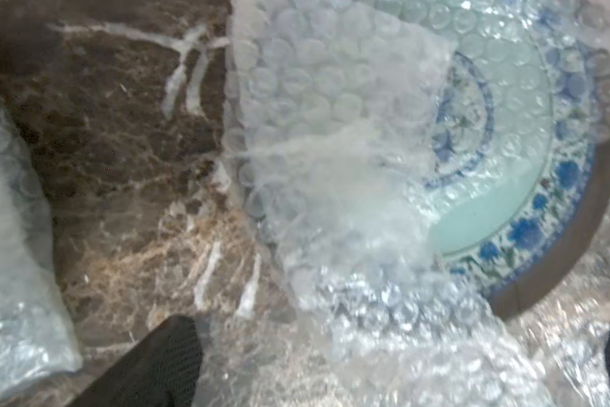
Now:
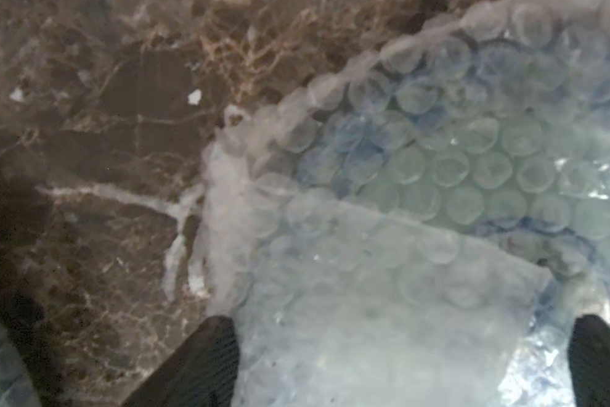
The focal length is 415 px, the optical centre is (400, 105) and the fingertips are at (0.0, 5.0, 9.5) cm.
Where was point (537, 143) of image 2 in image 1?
out of view
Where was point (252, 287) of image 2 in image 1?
[264, 48]
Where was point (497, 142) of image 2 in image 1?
out of view
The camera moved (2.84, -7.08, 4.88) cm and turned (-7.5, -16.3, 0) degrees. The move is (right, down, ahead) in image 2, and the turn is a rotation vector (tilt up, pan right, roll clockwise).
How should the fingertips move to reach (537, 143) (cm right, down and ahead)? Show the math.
Match in image 1: out of view, so can't triangulate
Estimated depth ≈ 9.9 cm
Right of the camera = (x − centre x) × depth ÷ focal length = (537 − 400) × 9.9 ÷ 415 = 3.3 cm
Down from the camera = (y − centre y) × depth ÷ focal length = (143 − 105) × 9.9 ÷ 415 = 0.9 cm
From the fingertips = (right, down, depth) − fingertips = (3.3, 0.9, 9.9) − (0.0, 5.0, 9.5) = (3.3, -4.1, 0.4) cm
Would the fingertips close on that exact spot? no
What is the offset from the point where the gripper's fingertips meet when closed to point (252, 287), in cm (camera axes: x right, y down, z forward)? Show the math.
Match in image 1: (264, 48)
Lens distortion: small
Without the rotation = (264, 48) rotated by (7.5, 16.3, 0) degrees = (385, -5)
Parallax in y = -5 − 287 = -292 px
Pixels from centre = -5 − 105 = -110 px
Depth = (focal length × move down − pixels from centre × move ahead) ÷ parallax = (415 × (-7.08) − (-110) × 4.88) ÷ (-292) = (-2938.2 − (-536.8)) ÷ (-292) = -2401.4 ÷ (-292) = 8.2 cm
Right of the camera ≈ -2.9 cm
Down from the camera ≈ 3.4 cm
From the fingertips = (right, down, depth) − fingertips = (-2.9, 3.4, 8.2) − (0.0, 5.0, 9.5) = (-2.9, -1.6, -1.3) cm
Would the fingertips close on that exact spot? no
